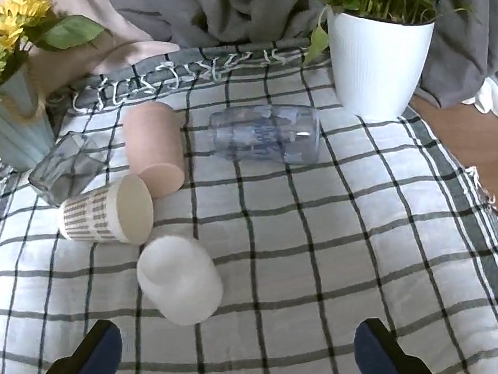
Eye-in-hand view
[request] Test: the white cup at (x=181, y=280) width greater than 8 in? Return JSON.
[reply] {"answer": false}
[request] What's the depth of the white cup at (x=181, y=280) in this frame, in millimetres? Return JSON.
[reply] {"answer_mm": 255}
